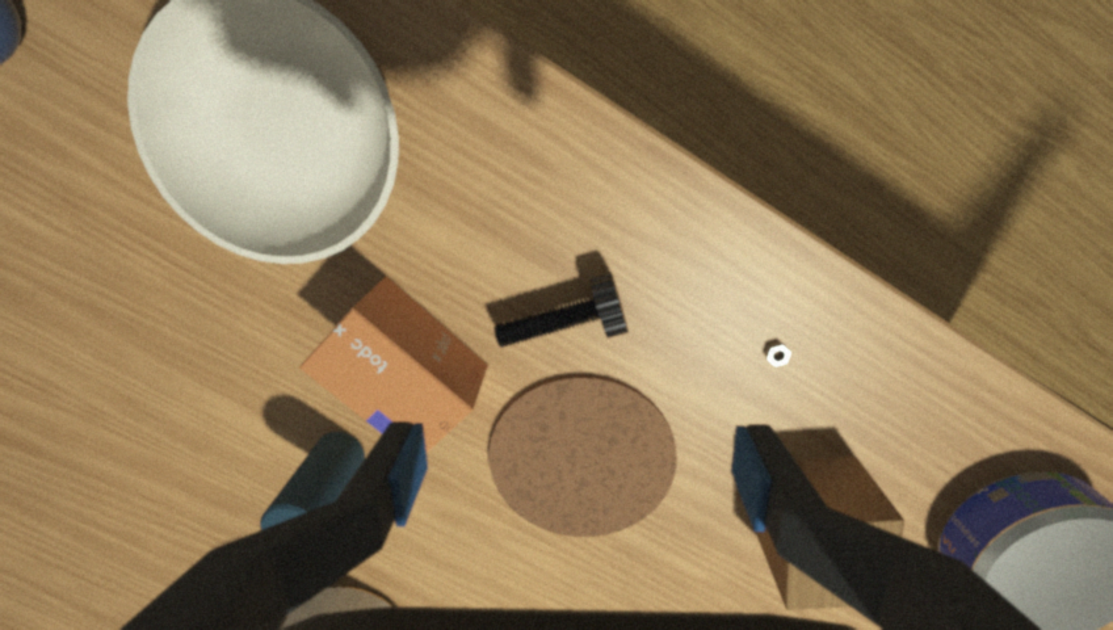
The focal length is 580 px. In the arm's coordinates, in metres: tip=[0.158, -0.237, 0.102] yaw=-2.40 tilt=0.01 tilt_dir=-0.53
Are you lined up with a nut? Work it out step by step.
Nut: at (781, 357)
Where the gripper would land: (579, 251)
Error right in the picture ≈ 0.098 m
Error up in the picture ≈ -0.053 m
Picture right, in the arm's axes = (cos(yaw), sin(yaw)) = (cos(-2.40), sin(-2.40)) = (-0.737, -0.675)
Picture up, in the arm's axes = (-sin(yaw), cos(yaw)) = (0.675, -0.737)
Move = error right · picture right + error up · picture up = 0.098 · (-0.737, -0.675) + (-0.053) · (0.675, -0.737) = (-0.108, -0.027) m
Target = tip + move = (0.158, -0.237) + (-0.108, -0.027) = (0.050, -0.264) m
Distance to move = √((-0.108)² + (-0.027)²) = 0.111 m
Lined up (within 0.02 m)? 0.111 ≥ 0.02, so no
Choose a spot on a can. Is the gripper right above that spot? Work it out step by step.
Can: at (1040, 546)
Where the gripper would land: (579, 251)
Error right in the picture ≈ 0.219 m
Error up in the picture ≈ -0.137 m
Picture right, in the arm's axes = (cos(yaw), sin(yaw)) = (cos(-2.40), sin(-2.40)) = (-0.737, -0.675)
Picture up, in the arm's axes = (-sin(yaw), cos(yaw)) = (0.675, -0.737)
Move = error right · picture right + error up · picture up = 0.219 · (-0.737, -0.675) + (-0.137) · (0.675, -0.737) = (-0.254, -0.047) m
Target = tip + move = (0.158, -0.237) + (-0.254, -0.047) = (-0.096, -0.284) m
Distance to move = √((-0.254)² + (-0.047)²) = 0.258 m
Lined up (within 0.02 m)? 0.258 ≥ 0.02, so no
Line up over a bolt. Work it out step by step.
Bolt: at (570, 315)
Where the gripper would land: (579, 251)
Error right in the picture ≈ -0.004 m
Error up in the picture ≈ -0.025 m
Picture right, in the arm's axes = (cos(yaw), sin(yaw)) = (cos(-2.40), sin(-2.40)) = (-0.737, -0.675)
Picture up, in the arm's axes = (-sin(yaw), cos(yaw)) = (0.675, -0.737)
Move = error right · picture right + error up · picture up = -0.004 · (-0.737, -0.675) + (-0.025) · (0.675, -0.737) = (-0.014, 0.021) m
Target = tip + move = (0.158, -0.237) + (-0.014, 0.021) = (0.144, -0.216) m
Distance to move = √((-0.014)² + 0.021²) = 0.025 m
Lined up to begin with (within 0.02 m)? 0.025 ≥ 0.02, so no
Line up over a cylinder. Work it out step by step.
Cylinder: at (316, 478)
Where the gripper would land: (579, 251)
Error right in the picture ≈ -0.122 m
Error up in the picture ≈ -0.098 m
Picture right, in the arm's axes = (cos(yaw), sin(yaw)) = (cos(-2.40), sin(-2.40)) = (-0.737, -0.675)
Picture up, in the arm's axes = (-sin(yaw), cos(yaw)) = (0.675, -0.737)
Move = error right · picture right + error up · picture up = -0.122 · (-0.737, -0.675) + (-0.098) · (0.675, -0.737) = (0.024, 0.155) m
Target = tip + move = (0.158, -0.237) + (0.024, 0.155) = (0.182, -0.082) m
Distance to move = √(0.024² + 0.155²) = 0.157 m
Lined up to begin with (within 0.02 m)? 0.157 ≥ 0.02, so no
